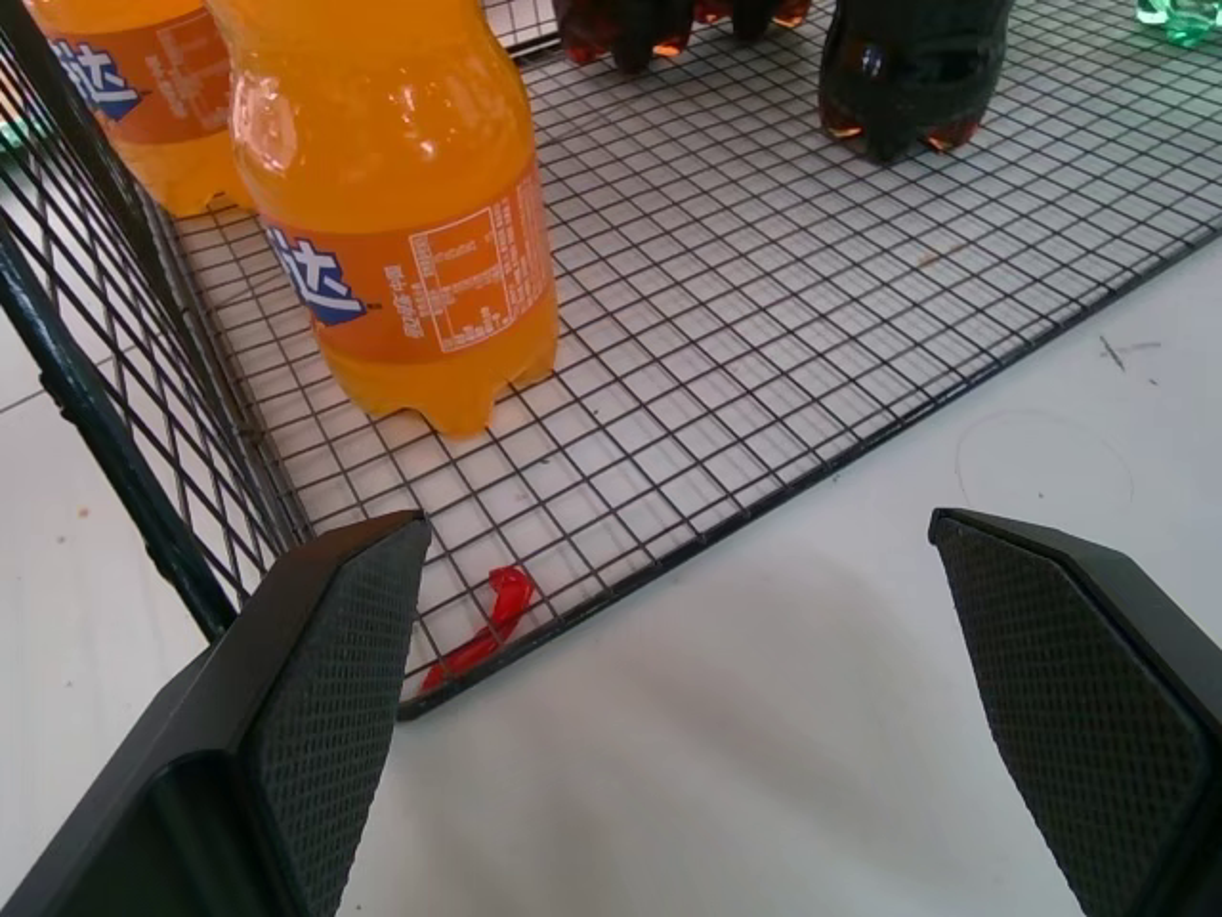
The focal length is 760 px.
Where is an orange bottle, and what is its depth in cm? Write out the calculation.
Position in the image: (390, 213)
Endpoints: (268, 230), (539, 184)
Size in the image = sqrt((539 - 268)**2 + (230 - 184)**2) = 275 px
True size ~ 5.9 cm
Distance = focal length * true size / size in the image = 760 * 5.9 / 275 = 16.3 cm
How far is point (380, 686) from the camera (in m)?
0.086
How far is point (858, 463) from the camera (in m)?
0.189
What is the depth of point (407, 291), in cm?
16.4
